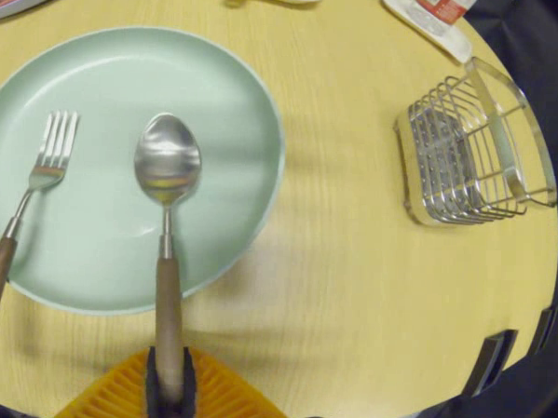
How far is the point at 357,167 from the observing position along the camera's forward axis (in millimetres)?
206

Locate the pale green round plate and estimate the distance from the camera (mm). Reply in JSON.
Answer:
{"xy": [229, 101], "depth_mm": 179}

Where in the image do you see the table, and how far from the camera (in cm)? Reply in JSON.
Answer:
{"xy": [350, 288], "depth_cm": 18.2}

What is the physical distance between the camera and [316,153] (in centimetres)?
19.9

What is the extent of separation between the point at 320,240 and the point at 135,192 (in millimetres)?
115

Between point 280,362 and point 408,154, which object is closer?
point 280,362

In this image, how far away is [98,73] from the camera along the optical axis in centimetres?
16.3

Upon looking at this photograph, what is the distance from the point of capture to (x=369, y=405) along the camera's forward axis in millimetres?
168

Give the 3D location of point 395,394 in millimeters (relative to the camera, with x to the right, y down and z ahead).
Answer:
(108, 156, 176)

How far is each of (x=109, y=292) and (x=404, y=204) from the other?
0.20m

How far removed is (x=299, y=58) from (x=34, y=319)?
295mm

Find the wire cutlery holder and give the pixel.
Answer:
[467,153]

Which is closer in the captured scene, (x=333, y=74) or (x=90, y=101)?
(x=90, y=101)

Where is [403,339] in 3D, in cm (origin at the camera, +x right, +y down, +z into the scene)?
(10.1, 10.3, 18.7)

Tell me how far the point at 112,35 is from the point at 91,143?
98mm

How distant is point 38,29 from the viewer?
0.546 ft

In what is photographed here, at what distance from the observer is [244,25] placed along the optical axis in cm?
22.1

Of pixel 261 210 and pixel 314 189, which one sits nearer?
pixel 261 210

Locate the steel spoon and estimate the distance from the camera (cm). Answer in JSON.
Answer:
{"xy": [167, 157], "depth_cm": 15.1}

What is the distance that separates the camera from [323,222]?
0.614 ft

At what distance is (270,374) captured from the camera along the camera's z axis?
0.15 m
